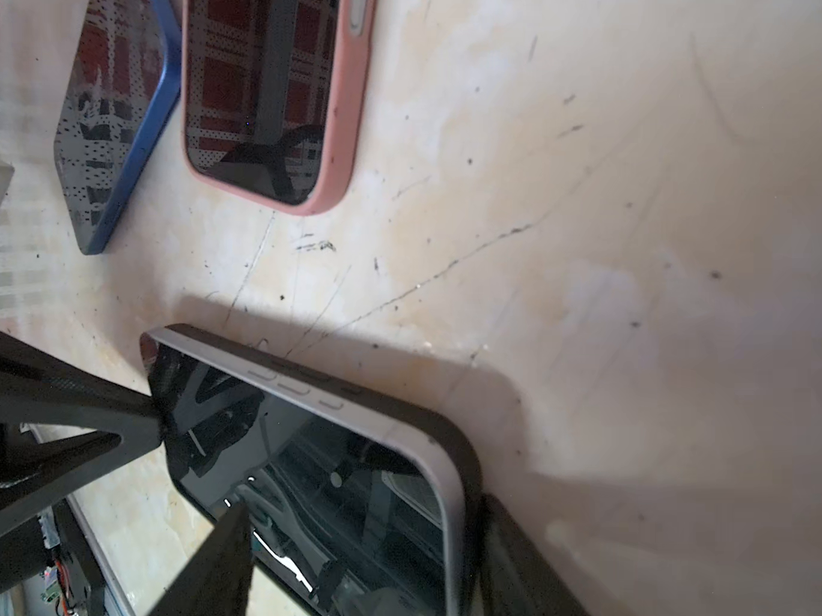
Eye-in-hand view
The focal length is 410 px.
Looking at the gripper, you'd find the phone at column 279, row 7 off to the left in this shot.
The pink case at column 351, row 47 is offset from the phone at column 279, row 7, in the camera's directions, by 19 millimetres to the right, 16 millimetres down and 11 millimetres back.
